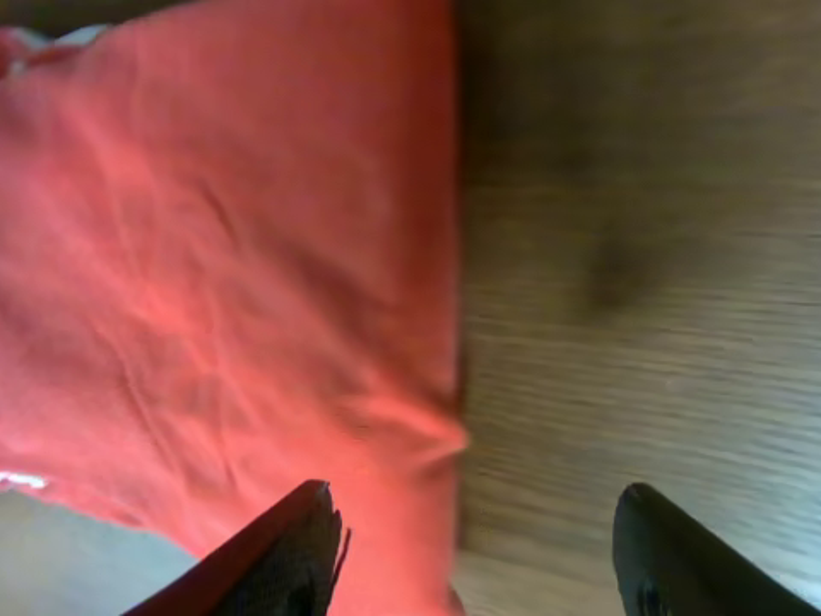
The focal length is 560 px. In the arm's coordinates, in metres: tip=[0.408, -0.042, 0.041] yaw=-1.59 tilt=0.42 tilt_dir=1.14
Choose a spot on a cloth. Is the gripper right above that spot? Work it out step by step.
Cloth: at (195, 180)
Going straight down, the gripper lands at: (550, 398)
Gap right in the image ≈ -0.093 m
Gap up in the image ≈ 0.052 m
Image right, in the arm's axes = (cos(yaw), sin(yaw)) = (cos(-1.59), sin(-1.59)) = (-0.019, -1.000)
Image up, in the arm's axes = (-sin(yaw), cos(yaw)) = (1.000, -0.019)
Move = gap right × image right + gap up × image up = -0.093 × (-0.019, -1.000) + 0.052 × (1.000, -0.019) = (0.054, 0.092) m
Goal = tip + move = (0.408, -0.042) + (0.054, 0.092) = (0.462, 0.050) m
Distance to move = √(0.054² + 0.092²) = 0.107 m
Lined up (within 0.02 m)? 0.107 ≥ 0.02, so no
